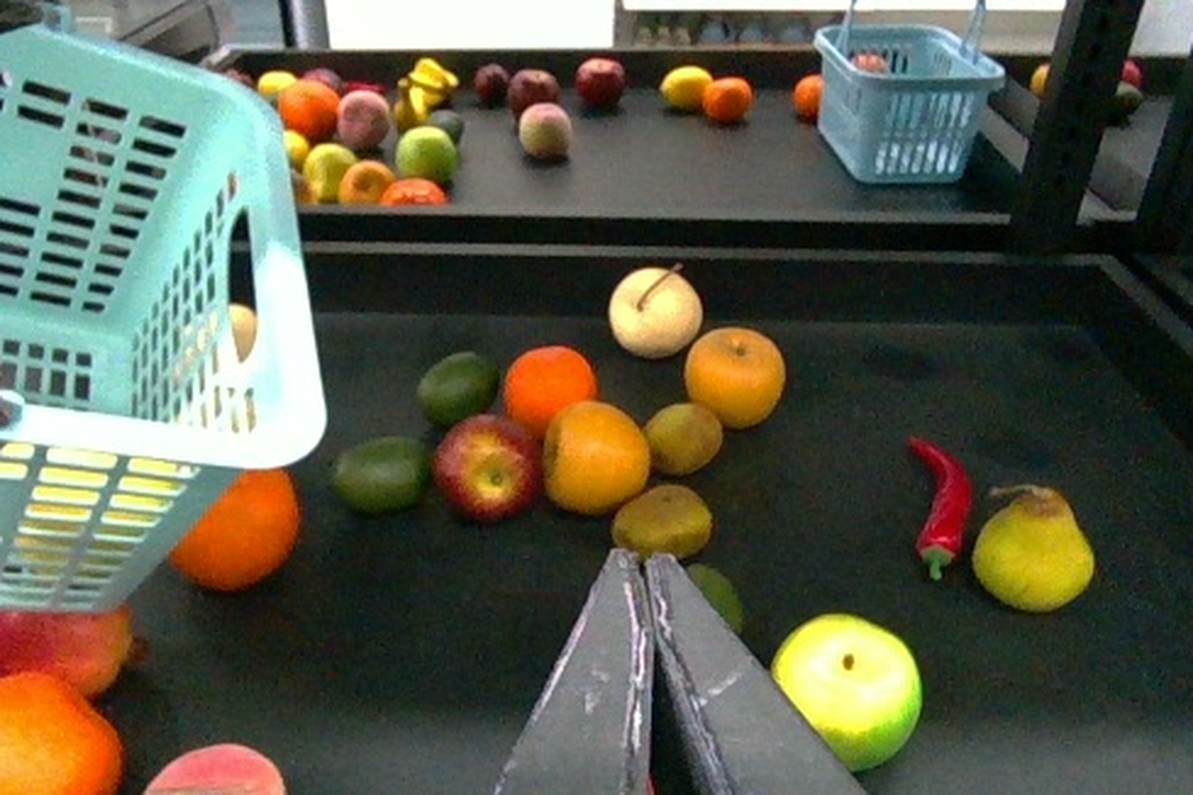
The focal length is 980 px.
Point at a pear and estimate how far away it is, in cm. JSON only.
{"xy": [1033, 559], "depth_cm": 64.4}
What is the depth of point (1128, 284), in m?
0.932
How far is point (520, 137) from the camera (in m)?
1.599
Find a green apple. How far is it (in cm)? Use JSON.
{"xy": [842, 669], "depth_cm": 54.9}
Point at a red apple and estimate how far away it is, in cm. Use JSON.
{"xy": [486, 457], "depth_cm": 70.8}
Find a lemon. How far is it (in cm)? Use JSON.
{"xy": [686, 84], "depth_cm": 181.9}
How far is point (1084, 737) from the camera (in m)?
0.571
